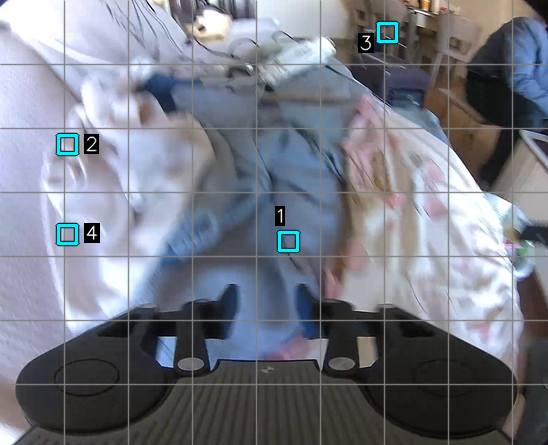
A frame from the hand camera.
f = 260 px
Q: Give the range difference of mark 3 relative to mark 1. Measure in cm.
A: approx. 158 cm
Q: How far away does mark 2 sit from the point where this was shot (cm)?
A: approx. 19 cm
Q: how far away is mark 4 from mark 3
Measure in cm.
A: approx. 285 cm
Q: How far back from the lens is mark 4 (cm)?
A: approx. 20 cm
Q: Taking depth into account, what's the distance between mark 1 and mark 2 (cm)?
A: approx. 26 cm
